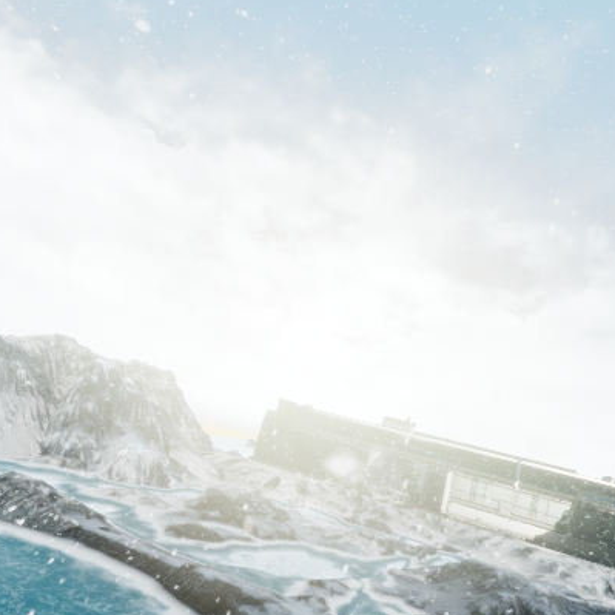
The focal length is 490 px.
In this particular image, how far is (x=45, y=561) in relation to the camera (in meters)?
12.0

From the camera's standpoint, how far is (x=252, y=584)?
12447 millimetres

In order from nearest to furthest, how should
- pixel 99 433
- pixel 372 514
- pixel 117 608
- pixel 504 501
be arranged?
pixel 117 608, pixel 99 433, pixel 372 514, pixel 504 501

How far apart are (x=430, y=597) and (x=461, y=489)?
55.1 feet

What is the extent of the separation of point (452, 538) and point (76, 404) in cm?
2194

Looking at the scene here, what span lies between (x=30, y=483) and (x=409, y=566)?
1479 centimetres

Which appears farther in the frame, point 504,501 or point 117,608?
point 504,501

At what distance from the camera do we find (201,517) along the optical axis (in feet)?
62.0

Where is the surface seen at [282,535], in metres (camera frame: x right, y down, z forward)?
(-0.96, 9.18, 19.09)

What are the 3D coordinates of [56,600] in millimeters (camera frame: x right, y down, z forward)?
(-5387, 6373, 10350)

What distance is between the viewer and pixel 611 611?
14.8m

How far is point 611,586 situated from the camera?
2328cm

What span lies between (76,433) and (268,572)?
13.7 m

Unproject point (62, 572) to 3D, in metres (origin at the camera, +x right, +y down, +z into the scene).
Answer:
(-5.91, 6.50, 11.68)

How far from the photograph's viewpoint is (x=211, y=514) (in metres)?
19.4

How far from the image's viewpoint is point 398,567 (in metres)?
20.0

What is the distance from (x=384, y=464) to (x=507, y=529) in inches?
518

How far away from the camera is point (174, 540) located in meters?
15.7

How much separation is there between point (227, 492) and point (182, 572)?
28.2 ft

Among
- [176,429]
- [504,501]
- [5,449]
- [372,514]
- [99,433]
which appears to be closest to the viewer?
[5,449]

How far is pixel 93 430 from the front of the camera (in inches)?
983

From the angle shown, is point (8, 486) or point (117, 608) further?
point (8, 486)

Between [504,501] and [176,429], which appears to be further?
[176,429]
